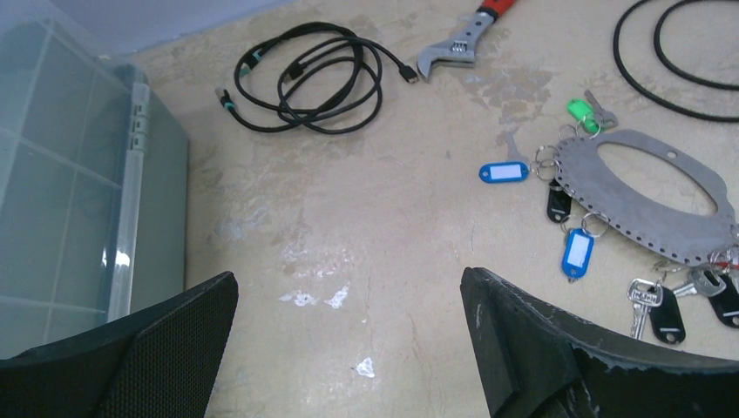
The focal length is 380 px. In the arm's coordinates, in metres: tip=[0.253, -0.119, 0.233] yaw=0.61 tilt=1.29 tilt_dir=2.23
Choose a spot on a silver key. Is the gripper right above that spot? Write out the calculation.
Silver key: at (699, 285)
Where the gripper would land: (409, 339)
Error right in the image ≈ 0.251 m
Error up in the image ≈ 0.037 m
Image right, in the arm's axes = (cos(yaw), sin(yaw)) = (cos(0.61), sin(0.61)) = (0.820, 0.573)
Image up, in the arm's axes = (-sin(yaw), cos(yaw)) = (-0.573, 0.820)
Move = error right * image right + error up * image up = 0.251 * (0.820, 0.573) + 0.037 * (-0.573, 0.820) = (0.185, 0.174) m
Goal = tip + move = (0.253, -0.119) + (0.185, 0.174) = (0.438, 0.055) m
Distance to move = sqrt(0.185^2 + 0.174^2) = 0.254 m
Lined up (within 0.02 m)? 0.254 >= 0.02, so no
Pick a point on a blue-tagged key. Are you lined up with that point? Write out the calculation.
Blue-tagged key: at (509, 171)
Where the gripper would land: (409, 339)
Error right in the image ≈ 0.111 m
Error up in the image ≈ 0.160 m
Image right, in the arm's axes = (cos(yaw), sin(yaw)) = (cos(0.61), sin(0.61)) = (0.820, 0.573)
Image up, in the arm's axes = (-sin(yaw), cos(yaw)) = (-0.573, 0.820)
Move = error right * image right + error up * image up = 0.111 * (0.820, 0.573) + 0.160 * (-0.573, 0.820) = (-0.001, 0.195) m
Goal = tip + move = (0.253, -0.119) + (-0.001, 0.195) = (0.252, 0.076) m
Distance to move = sqrt((-0.001)^2 + 0.195^2) = 0.195 m
Lined up (within 0.02 m)? 0.195 >= 0.02, so no
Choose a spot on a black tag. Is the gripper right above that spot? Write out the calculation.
Black tag: at (560, 200)
Where the gripper would land: (409, 339)
Error right in the image ≈ 0.155 m
Error up in the image ≈ 0.124 m
Image right, in the arm's axes = (cos(yaw), sin(yaw)) = (cos(0.61), sin(0.61)) = (0.820, 0.573)
Image up, in the arm's axes = (-sin(yaw), cos(yaw)) = (-0.573, 0.820)
Move = error right * image right + error up * image up = 0.155 * (0.820, 0.573) + 0.124 * (-0.573, 0.820) = (0.056, 0.190) m
Goal = tip + move = (0.253, -0.119) + (0.056, 0.190) = (0.309, 0.071) m
Distance to move = sqrt(0.056^2 + 0.190^2) = 0.198 m
Lined up (within 0.02 m)? 0.198 >= 0.02, so no
